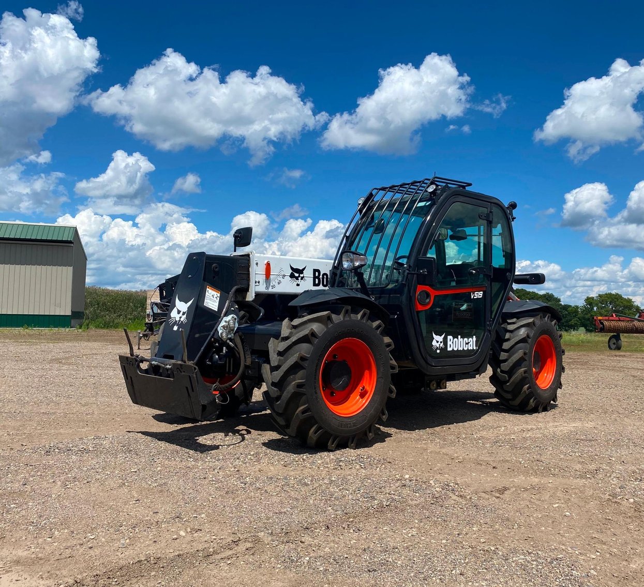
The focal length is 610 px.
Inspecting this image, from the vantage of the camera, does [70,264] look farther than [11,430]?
Yes

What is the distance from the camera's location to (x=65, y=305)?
27438mm

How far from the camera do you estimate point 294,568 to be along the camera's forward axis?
128 inches

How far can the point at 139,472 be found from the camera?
15.8 ft

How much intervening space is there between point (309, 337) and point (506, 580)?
273 cm

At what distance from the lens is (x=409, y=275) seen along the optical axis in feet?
21.3

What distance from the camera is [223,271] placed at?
6445 millimetres

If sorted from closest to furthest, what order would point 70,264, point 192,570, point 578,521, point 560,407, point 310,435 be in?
point 192,570 < point 578,521 < point 310,435 < point 560,407 < point 70,264

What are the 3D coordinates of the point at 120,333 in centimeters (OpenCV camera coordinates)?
(-867, 171, 2602)

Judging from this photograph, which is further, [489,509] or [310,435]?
[310,435]

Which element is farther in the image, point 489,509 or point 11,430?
point 11,430

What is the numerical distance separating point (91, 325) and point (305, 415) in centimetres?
2596

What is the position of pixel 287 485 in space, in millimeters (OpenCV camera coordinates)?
(-259, 1460, 4594)

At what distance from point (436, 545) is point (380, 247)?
159 inches

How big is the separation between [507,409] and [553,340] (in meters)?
1.13

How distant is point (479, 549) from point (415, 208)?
4.18 meters

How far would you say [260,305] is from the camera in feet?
25.2

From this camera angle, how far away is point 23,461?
16.9 feet

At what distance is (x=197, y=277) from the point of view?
6305mm

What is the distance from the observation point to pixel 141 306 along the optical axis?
34.4 metres

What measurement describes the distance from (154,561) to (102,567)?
0.27 metres

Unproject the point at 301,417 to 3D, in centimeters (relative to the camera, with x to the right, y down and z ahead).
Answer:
(-18, 109, 531)

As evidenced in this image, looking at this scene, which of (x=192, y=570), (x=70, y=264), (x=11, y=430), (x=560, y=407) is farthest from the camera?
(x=70, y=264)
